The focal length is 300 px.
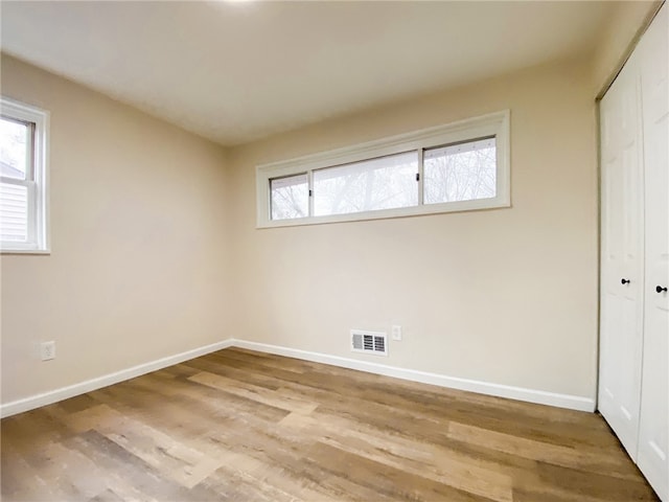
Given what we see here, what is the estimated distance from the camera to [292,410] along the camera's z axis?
6.92 feet

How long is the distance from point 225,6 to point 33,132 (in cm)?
182

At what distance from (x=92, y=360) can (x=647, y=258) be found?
3746 millimetres

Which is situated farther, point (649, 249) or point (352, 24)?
point (352, 24)

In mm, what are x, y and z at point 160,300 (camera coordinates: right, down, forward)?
(-1748, 499, 2994)

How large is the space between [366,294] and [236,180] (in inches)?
85.3

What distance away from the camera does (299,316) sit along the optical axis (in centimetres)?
323

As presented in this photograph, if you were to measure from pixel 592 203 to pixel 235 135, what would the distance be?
333 centimetres

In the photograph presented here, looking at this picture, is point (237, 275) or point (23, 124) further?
point (237, 275)

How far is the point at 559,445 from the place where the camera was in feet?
5.47

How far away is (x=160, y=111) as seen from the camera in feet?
9.34

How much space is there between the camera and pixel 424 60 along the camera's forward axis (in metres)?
2.12

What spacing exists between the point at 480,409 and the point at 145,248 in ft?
10.4

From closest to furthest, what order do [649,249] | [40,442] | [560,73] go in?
[649,249]
[40,442]
[560,73]

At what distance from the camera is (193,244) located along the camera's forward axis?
3.35m

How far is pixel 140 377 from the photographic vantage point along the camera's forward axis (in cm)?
274

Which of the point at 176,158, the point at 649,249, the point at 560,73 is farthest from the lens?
the point at 176,158

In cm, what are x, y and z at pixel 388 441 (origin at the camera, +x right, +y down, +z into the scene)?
(31, 110, 173)

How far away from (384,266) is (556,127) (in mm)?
1637

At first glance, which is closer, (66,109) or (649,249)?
(649,249)

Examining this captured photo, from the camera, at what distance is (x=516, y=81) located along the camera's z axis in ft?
7.35

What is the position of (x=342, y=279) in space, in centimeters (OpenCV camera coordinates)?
(8, 29, 296)

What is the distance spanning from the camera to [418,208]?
2.58m
